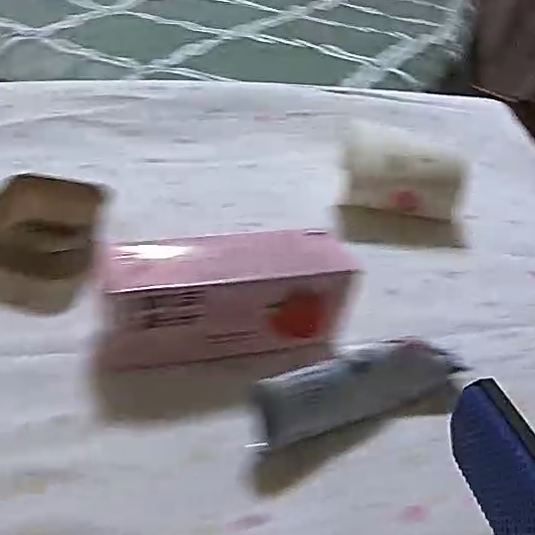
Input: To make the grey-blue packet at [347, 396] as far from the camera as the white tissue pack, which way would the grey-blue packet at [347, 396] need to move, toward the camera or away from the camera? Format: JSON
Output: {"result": "away from the camera"}
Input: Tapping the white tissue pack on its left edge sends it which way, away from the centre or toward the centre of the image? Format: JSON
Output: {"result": "away from the centre"}
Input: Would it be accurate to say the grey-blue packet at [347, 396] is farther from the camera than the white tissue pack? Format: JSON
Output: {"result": "no"}
